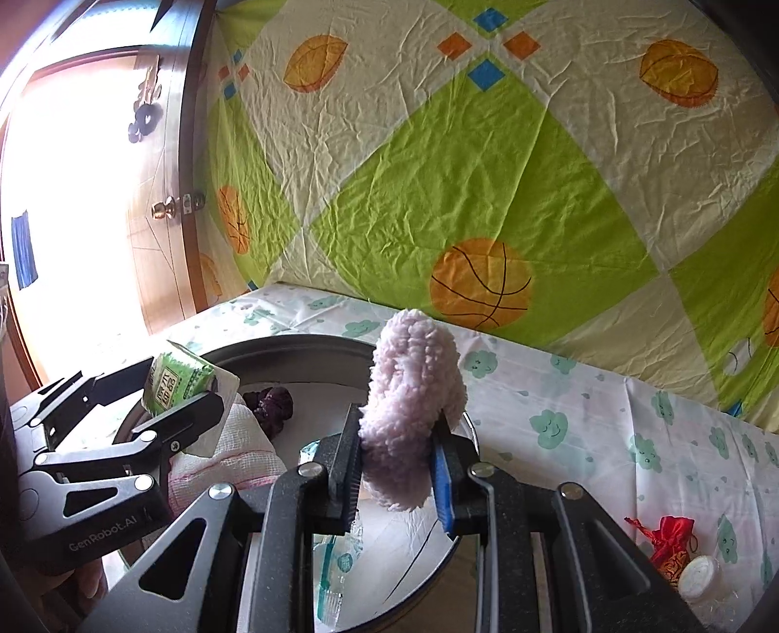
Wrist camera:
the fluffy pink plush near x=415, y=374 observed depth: 9.7 centimeters
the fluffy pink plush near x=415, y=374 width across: 3.5 centimeters
